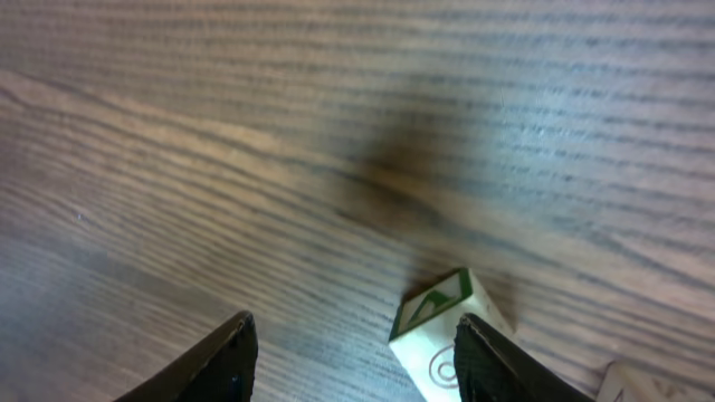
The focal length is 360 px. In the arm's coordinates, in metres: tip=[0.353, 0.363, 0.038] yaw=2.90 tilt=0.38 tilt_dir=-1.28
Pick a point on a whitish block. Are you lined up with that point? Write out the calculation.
Whitish block: at (422, 334)
Spot straight below the gripper: (377, 281)
Gap right in the picture: about 0.018 m
Gap up in the picture: about -0.008 m
Picture right, in the arm's axes = (cos(yaw), sin(yaw)) = (cos(2.90), sin(2.90)) = (-0.971, 0.239)
Picture up, in the arm's axes = (-sin(yaw), cos(yaw)) = (-0.239, -0.971)
Move = gap right * picture right + gap up * picture up = 0.018 * (-0.971, 0.239) + (-0.008) * (-0.239, -0.971) = (-0.016, 0.012) m
New position = tip + move = (0.353, 0.363) + (-0.016, 0.012) = (0.337, 0.375) m
Distance to move = sqrt((-0.016)^2 + 0.012^2) = 0.02000 m
Lined up (within 0.02 m)? 0.02000 >= 0.02, so no
